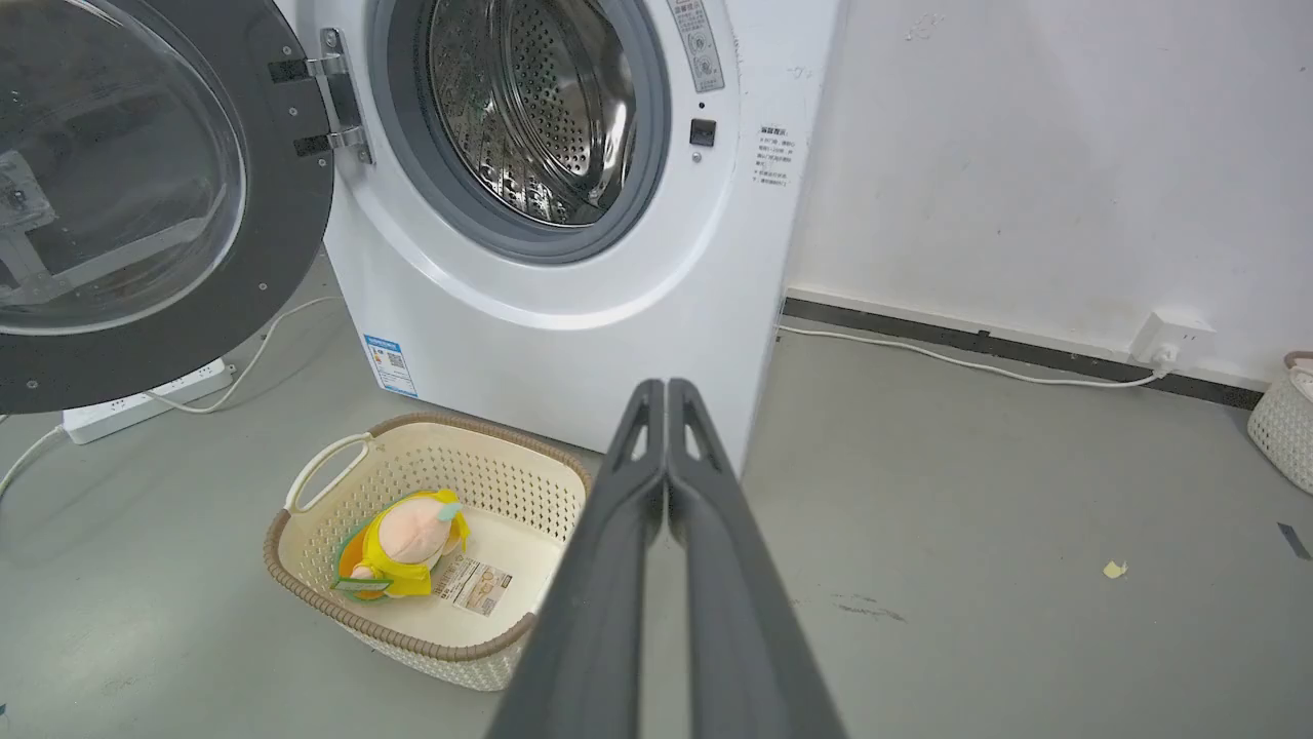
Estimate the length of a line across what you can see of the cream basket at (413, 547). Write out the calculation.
Real size ≈ 26.0 cm
Endpoints: (372, 646), (467, 420)
Apparent size = √((467 - 372)² + (646 - 420)²) = 245 px
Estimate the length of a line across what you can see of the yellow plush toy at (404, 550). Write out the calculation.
Real size ≈ 8.7 cm
Endpoints: (375, 517), (430, 579)
Apparent size = √((430 - 375)² + (579 - 517)²) = 83 px
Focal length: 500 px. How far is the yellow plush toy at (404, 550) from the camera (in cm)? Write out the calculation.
Depth = focal length · real size / apparent size = 500 · 8.7 / 83 = 52.4 cm
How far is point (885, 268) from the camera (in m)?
0.982
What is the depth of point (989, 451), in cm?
81.3
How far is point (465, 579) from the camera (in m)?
0.605
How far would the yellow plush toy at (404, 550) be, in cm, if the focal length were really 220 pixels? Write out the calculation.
Depth = focal length · real size / apparent size = 220 · 8.7 / 83 = 23.1 cm
